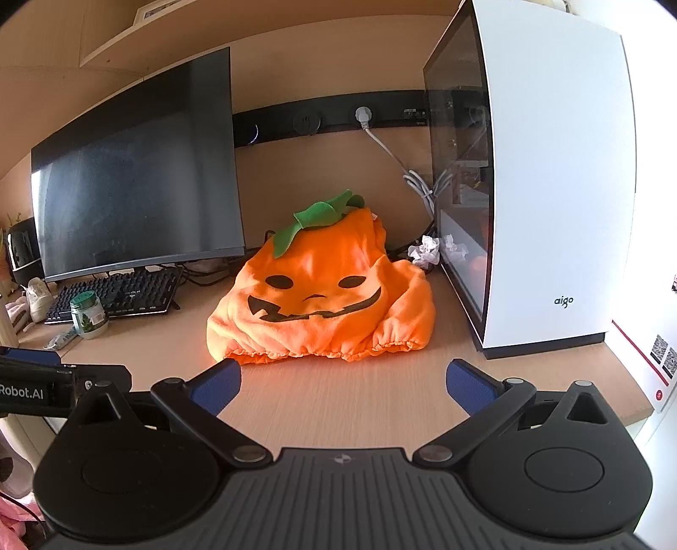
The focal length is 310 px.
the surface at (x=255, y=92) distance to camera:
23 inches.
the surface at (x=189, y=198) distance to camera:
21 inches.
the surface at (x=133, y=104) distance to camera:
18 inches.
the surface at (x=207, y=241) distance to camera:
22 inches.
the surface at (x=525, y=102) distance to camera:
9 inches.
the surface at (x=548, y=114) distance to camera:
9 inches.
